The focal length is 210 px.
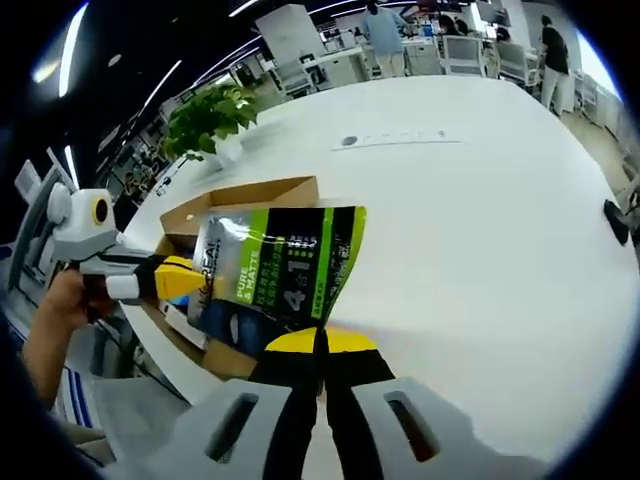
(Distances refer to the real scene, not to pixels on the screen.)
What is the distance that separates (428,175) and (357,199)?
0.419 feet

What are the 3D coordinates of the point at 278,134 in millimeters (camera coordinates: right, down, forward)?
(-146, -350, 655)

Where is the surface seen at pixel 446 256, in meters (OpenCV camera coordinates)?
(0.151, 0.024, 0.222)

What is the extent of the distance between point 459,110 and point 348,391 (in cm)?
61.7

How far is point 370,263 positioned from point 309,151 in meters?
0.347

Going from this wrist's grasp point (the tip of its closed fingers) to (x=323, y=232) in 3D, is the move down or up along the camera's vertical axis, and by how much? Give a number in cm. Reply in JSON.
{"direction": "up", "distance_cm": 5.8}

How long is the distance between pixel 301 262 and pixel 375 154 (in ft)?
1.076

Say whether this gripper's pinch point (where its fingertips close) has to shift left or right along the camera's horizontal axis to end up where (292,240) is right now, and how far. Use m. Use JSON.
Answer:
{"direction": "left", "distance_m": 0.031}

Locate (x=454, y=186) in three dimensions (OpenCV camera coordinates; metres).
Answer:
(0.206, -0.077, 0.273)

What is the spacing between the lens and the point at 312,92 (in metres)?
2.744

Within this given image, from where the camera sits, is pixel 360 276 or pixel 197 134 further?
pixel 197 134

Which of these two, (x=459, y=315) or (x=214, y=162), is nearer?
(x=459, y=315)

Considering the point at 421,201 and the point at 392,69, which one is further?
the point at 392,69

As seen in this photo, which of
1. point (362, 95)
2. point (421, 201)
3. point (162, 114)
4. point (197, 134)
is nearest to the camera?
point (421, 201)

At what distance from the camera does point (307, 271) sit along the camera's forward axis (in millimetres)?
137

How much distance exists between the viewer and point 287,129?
0.655 m

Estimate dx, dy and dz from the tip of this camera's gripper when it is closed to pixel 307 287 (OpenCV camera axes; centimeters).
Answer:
(-2.0, -2.2, 0.7)

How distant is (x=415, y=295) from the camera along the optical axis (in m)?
0.212

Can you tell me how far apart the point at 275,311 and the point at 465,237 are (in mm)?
237

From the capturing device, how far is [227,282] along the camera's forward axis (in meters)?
0.159

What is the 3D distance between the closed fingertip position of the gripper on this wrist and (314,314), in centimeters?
1.6

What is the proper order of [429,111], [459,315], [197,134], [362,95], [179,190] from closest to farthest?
1. [459,315]
2. [429,111]
3. [197,134]
4. [362,95]
5. [179,190]

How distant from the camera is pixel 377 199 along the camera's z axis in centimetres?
31.5

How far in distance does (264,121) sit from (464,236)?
0.940 m

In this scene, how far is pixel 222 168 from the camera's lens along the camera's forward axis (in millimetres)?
671

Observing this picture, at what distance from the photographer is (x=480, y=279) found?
0.614ft

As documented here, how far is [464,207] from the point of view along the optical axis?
0.246 metres
